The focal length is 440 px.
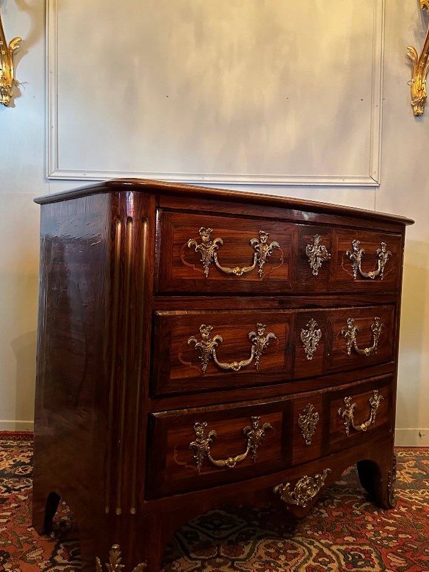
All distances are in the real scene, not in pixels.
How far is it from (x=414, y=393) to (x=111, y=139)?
1830 millimetres

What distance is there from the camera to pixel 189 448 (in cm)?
102

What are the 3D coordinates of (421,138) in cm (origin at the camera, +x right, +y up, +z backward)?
(96, 68, -202)

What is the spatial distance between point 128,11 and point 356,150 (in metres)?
1.19

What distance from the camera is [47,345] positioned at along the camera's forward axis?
1204mm

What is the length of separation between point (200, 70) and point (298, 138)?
0.53 meters

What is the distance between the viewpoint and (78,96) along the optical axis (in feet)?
6.29

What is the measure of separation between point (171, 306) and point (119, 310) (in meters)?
0.12

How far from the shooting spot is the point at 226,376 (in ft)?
3.50

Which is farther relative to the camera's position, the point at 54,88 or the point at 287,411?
the point at 54,88

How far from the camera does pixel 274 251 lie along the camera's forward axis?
1.12m

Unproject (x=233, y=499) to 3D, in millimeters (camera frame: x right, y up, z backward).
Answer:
(48, -535, -1102)

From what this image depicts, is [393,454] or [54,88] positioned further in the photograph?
[54,88]

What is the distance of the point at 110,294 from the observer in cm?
94

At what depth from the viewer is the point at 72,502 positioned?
1101 millimetres

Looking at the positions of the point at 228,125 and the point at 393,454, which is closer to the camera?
the point at 393,454

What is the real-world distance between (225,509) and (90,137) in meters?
1.60

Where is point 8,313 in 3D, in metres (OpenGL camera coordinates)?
(-0.94, -0.12, -1.99)

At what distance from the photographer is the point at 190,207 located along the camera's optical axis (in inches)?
38.7

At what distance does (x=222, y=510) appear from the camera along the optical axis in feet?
4.86

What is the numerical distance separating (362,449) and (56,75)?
1929mm

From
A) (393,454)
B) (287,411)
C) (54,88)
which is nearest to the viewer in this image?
(287,411)

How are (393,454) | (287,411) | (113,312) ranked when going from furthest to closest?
(393,454)
(287,411)
(113,312)
